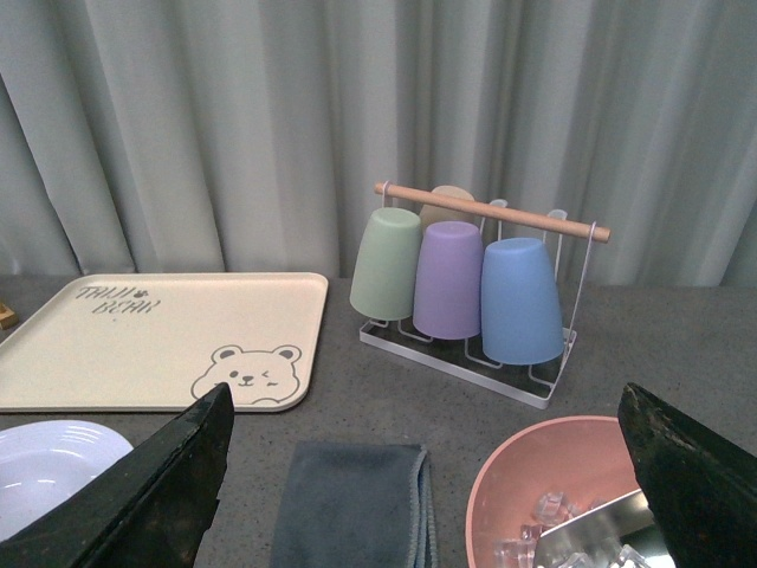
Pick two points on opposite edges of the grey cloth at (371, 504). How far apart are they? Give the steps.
True span ≈ 12.2 cm
Endpoints: (279, 504), (432, 504)
Span in the image = 432 - 279 = 153 px
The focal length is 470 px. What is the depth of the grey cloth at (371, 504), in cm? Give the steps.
Depth = focal length · true span / span in the image = 470 · 12.2 / 153 = 37.5 cm
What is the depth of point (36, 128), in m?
0.588
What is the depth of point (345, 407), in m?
0.483
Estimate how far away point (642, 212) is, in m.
0.647
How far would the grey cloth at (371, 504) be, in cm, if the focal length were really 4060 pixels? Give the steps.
Depth = focal length · true span / span in the image = 4060 · 12.2 / 153 = 323.7 cm
